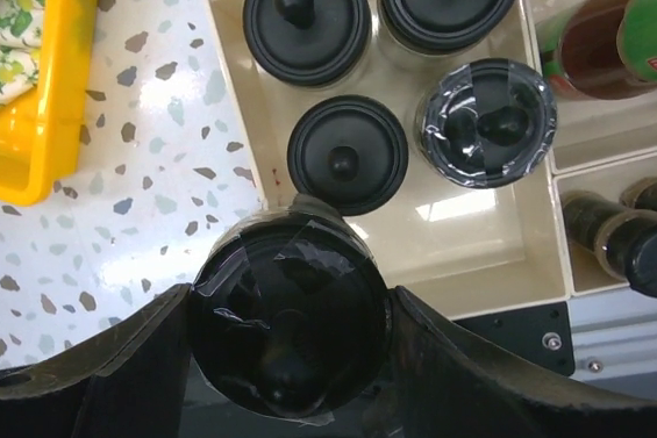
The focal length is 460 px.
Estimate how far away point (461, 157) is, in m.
0.219
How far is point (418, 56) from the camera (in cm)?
23.9
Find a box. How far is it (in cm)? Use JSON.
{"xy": [9, 157], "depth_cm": 37.8}
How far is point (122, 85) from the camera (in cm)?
35.3
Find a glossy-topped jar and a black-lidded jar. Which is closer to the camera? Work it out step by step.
Glossy-topped jar: pixel (616, 232), depth ≈ 24.5 cm
Black-lidded jar: pixel (306, 9), depth ≈ 18.5 cm
Compare the depths: 18.5 < 24.5
Answer: black-lidded jar
